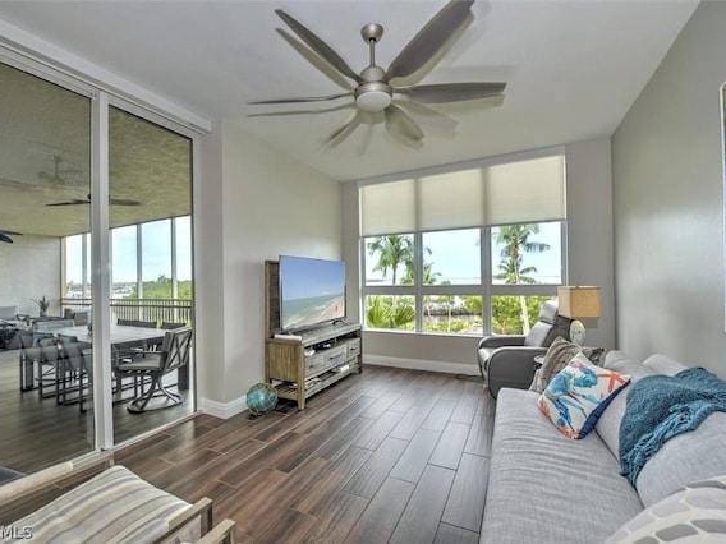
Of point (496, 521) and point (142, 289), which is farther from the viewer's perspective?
point (142, 289)

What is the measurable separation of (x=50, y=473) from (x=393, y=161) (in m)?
4.07

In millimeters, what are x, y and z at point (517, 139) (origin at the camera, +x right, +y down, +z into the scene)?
(1678, -1452, 3710)

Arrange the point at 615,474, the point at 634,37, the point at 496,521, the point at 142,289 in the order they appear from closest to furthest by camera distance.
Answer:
the point at 496,521, the point at 615,474, the point at 634,37, the point at 142,289

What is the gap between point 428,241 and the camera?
469cm

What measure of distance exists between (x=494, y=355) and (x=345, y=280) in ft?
8.00

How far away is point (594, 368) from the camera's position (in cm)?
191

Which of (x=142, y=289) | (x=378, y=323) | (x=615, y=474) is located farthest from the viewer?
(x=378, y=323)

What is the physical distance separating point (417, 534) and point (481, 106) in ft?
10.1

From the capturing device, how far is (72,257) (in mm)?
2299

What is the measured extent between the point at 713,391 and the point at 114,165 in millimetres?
3760

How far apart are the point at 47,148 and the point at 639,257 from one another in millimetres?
4608

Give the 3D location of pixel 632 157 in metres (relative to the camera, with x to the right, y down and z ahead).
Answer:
(2.41, -1.03, 3.08)

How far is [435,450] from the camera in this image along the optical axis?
8.09 feet

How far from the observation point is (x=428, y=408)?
3228 mm

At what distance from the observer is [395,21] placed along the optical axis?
1.94 m

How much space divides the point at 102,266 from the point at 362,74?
2.26 meters

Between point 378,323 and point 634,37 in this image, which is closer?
point 634,37

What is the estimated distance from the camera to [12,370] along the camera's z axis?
2.05m

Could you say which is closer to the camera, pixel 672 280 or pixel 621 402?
pixel 621 402

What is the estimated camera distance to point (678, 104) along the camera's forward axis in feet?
7.14

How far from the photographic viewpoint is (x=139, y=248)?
2758mm

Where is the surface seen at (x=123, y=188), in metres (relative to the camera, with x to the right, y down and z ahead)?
(-1.94, -0.67, 2.59)
